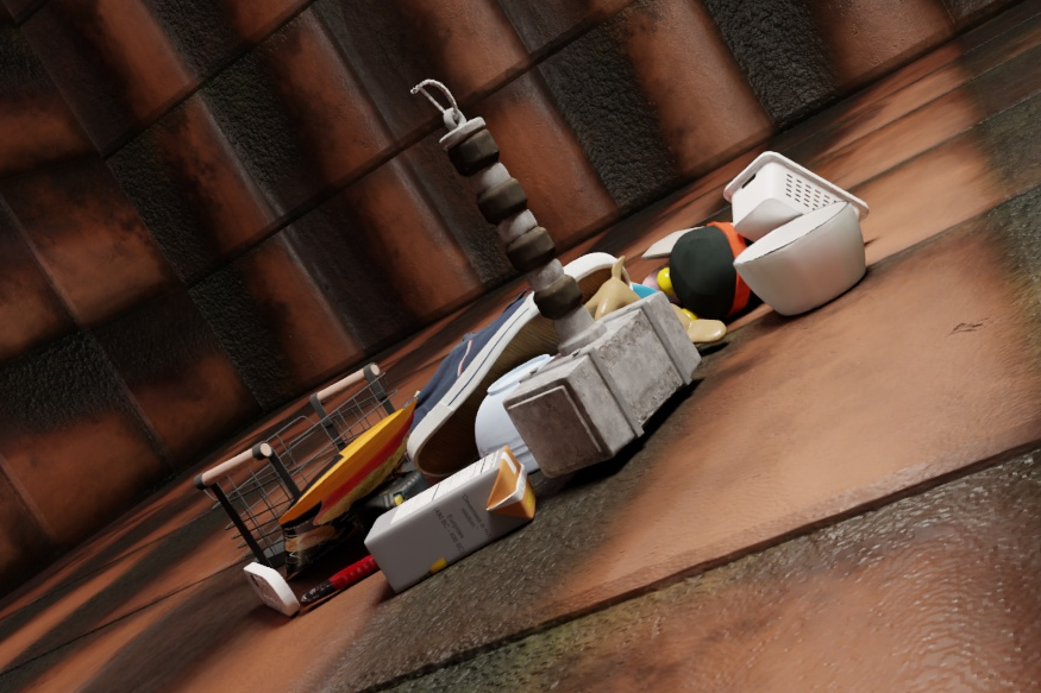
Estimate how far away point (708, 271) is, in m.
1.062
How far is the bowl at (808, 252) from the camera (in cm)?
98.2
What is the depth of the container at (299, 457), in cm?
125.0
